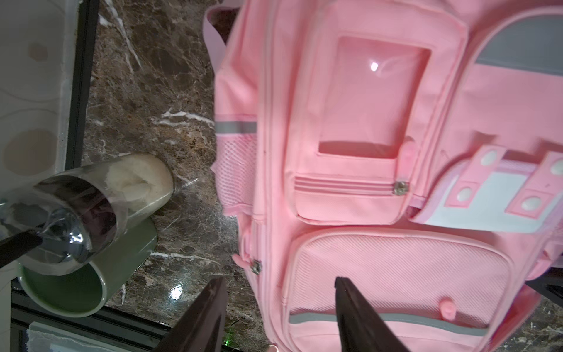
Operator: Still short of the green mug at (76, 289) after the jaws advance 14 centimetres straight ahead? Reply YES or NO.
Robot: NO
Operator: how far till the fingertips are even with the metal zipper slider at (255, 267)
(Unit: cm) Just the number.
Robot: 6.4
Operator: To aim the TCP right at the green mug at (76, 289), is that up or down in the image?
Robot: down
Operator: Which way should the end effector shift to line up with the green mug at (76, 289), left or right?
Robot: left
